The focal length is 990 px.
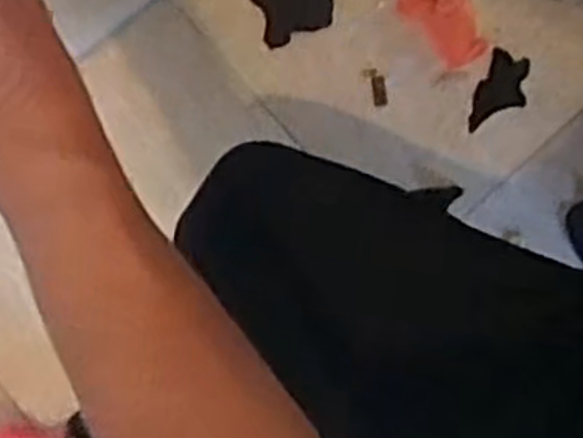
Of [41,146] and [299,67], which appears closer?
[41,146]

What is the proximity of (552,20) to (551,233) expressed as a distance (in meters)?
0.174

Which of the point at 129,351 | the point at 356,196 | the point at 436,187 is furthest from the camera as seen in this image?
the point at 436,187

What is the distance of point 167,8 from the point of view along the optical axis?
0.793m

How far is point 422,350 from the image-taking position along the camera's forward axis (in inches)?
19.63

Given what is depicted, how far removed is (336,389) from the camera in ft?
1.579

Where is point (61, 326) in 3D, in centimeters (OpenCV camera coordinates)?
(-8.2, 3.9, 35.0)

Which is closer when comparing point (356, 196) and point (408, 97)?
point (356, 196)

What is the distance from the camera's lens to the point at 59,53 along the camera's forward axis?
13.95 inches

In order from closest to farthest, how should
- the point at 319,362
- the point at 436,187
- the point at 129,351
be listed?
the point at 129,351 < the point at 319,362 < the point at 436,187

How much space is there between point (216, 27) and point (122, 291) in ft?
1.606

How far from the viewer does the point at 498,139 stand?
2.602ft

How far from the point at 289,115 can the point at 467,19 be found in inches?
6.42

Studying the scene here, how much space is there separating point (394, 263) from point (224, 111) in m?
0.301

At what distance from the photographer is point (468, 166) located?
2.592 ft

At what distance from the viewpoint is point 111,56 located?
2.557 feet

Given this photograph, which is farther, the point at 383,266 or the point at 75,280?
the point at 383,266

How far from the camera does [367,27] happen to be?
79.8cm

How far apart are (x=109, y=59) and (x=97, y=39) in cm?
1.9

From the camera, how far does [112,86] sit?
776mm

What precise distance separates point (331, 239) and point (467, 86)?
0.311 meters

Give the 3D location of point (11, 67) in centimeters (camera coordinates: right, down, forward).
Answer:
(-10.0, -5.4, 34.2)

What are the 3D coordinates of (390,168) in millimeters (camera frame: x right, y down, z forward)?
(79, -41, 793)
